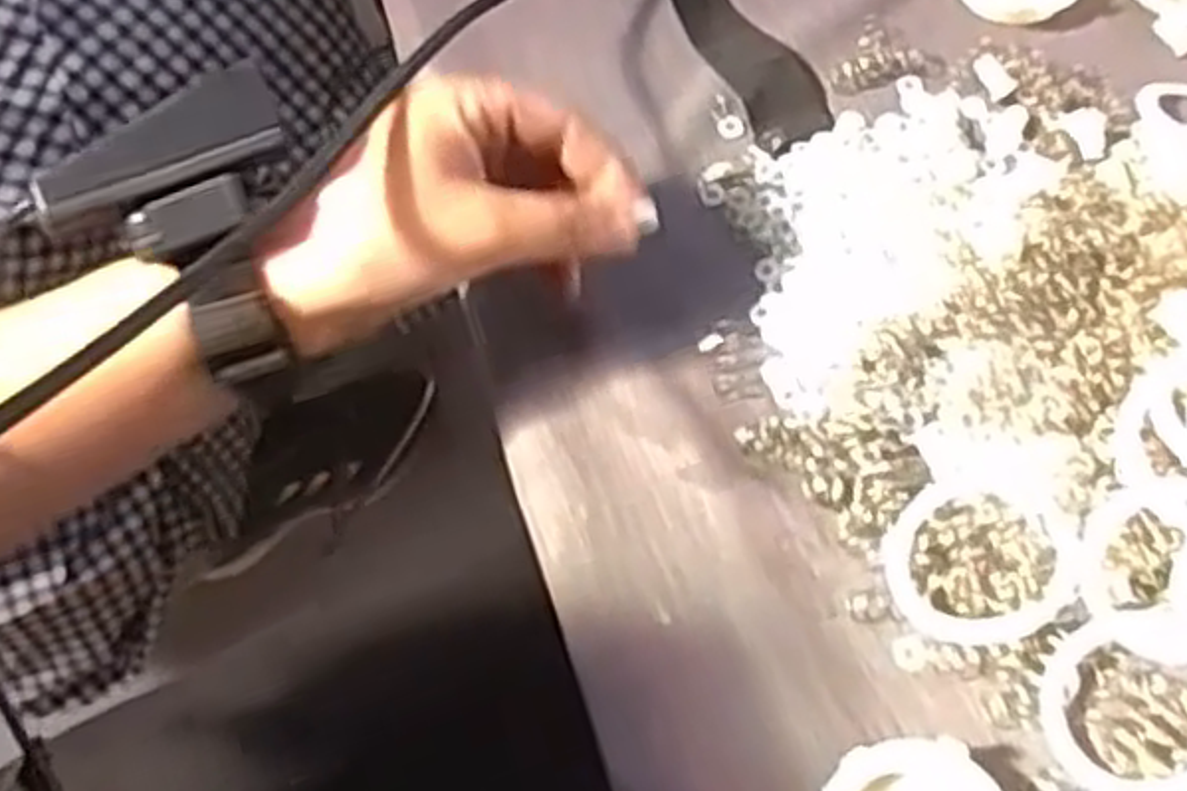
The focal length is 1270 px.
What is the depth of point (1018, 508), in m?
0.382
